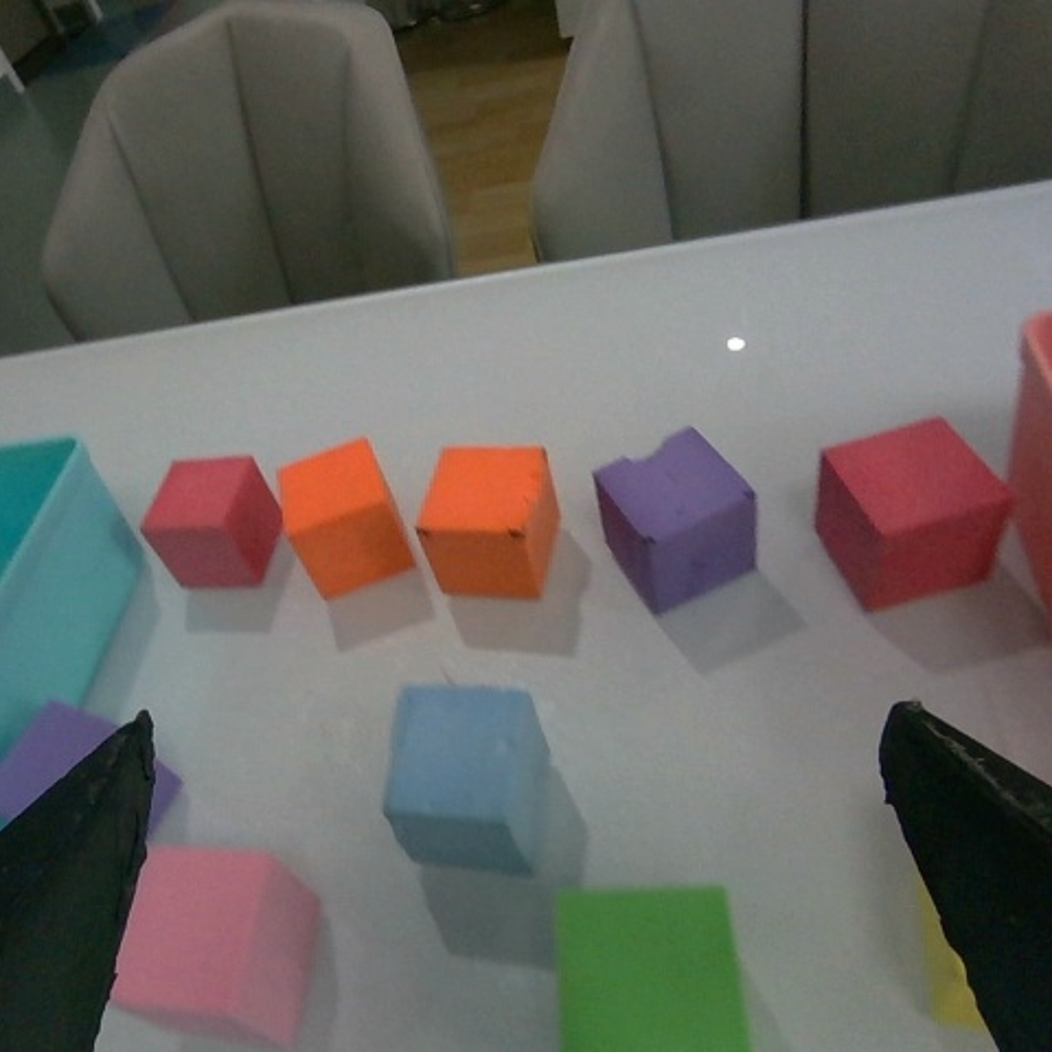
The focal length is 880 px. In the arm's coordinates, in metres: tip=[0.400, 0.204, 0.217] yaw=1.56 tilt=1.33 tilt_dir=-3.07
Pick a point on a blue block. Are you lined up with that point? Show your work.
Blue block: pixel (463, 774)
Where the gripper would land if lowered vertically: below the picture
Error right in the picture ≈ -0.055 m
Error up in the picture ≈ 0.132 m
Picture right, in the arm's axes = (cos(yaw), sin(yaw)) = (cos(1.56), sin(1.56)) = (0.011, 1.000)
Picture up, in the arm's axes = (-sin(yaw), cos(yaw)) = (-1.000, 0.011)
Move = error right × picture right + error up × picture up = -0.055 × (0.011, 1.000) + 0.132 × (-1.000, 0.011) = (-0.133, -0.054) m
Goal = tip + move = (0.400, 0.204) + (-0.133, -0.054) = (0.267, 0.150) m
Length of the move = √((-0.133)² + (-0.054)²) = 0.144 m
Lined up (within 0.02 m)? 0.144 ≥ 0.02, so no
